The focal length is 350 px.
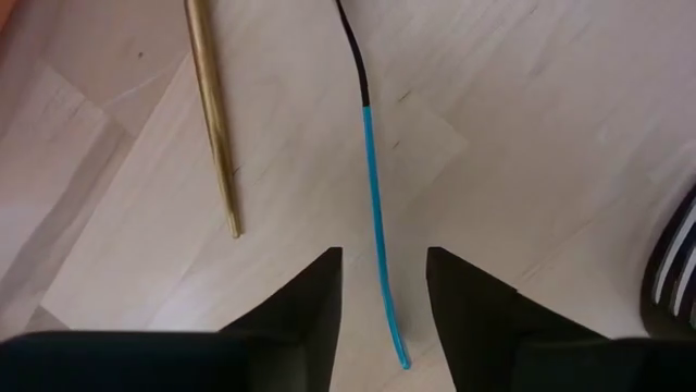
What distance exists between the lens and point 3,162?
149mm

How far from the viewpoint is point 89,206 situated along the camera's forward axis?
148 millimetres

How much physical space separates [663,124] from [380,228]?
0.309 feet

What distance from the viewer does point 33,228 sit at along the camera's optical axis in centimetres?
15.6

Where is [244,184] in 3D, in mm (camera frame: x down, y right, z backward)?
(-6, -41, -135)

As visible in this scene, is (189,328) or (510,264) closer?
(510,264)

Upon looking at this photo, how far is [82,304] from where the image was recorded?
164 mm

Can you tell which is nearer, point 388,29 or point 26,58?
point 388,29

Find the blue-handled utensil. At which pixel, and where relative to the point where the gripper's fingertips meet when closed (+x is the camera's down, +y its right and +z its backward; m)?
(374,196), offset (-0.020, -0.002, -0.016)

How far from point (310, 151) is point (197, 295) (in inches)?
3.25

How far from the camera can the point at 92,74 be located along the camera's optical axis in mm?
132

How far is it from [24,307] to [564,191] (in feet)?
0.800

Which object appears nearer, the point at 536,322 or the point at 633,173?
the point at 536,322

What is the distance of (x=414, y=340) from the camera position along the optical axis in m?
0.141

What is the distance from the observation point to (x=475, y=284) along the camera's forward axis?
78mm

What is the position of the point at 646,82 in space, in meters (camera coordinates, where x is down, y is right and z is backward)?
(-0.035, 0.089, -0.105)

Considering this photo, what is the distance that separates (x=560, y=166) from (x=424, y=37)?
61 mm

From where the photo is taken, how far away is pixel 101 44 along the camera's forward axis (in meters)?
0.128
